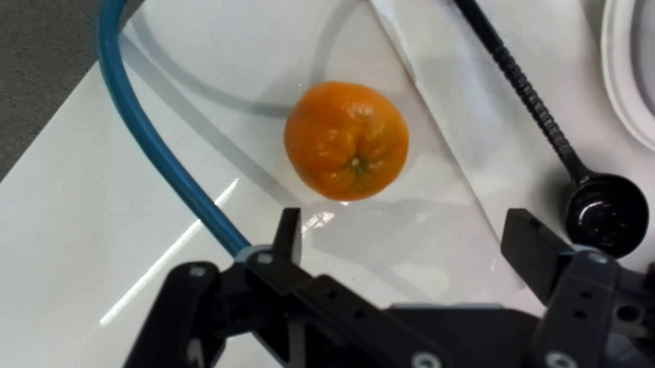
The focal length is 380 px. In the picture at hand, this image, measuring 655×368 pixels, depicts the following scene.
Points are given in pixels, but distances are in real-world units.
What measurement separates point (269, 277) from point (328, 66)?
0.349 feet

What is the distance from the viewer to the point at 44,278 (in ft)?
0.678

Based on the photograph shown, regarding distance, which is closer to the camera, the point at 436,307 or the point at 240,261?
the point at 436,307

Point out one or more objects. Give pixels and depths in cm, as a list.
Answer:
- black scoop [607,214]: 18.9 cm
- small orange fruit [345,140]: 15.4 cm
- white countertop [67,230]: 19.8 cm
- blue hose [153,153]: 13.7 cm

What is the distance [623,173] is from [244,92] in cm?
19.9

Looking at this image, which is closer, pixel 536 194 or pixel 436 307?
pixel 436 307

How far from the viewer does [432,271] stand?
8.54 inches

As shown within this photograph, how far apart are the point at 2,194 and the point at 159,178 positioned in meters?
0.080

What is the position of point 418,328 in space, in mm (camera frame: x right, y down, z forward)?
(20, 33, 86)

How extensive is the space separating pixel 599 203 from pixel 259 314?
0.175 metres

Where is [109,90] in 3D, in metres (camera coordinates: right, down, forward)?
(-0.083, -0.035, 0.140)

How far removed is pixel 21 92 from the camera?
35.93 inches

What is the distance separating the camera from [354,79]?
176mm

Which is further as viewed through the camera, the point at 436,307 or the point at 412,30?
the point at 412,30

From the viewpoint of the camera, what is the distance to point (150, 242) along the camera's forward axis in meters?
0.202

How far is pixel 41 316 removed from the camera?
0.213 m

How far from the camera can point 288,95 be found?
177 mm

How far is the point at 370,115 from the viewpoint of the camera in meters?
0.155
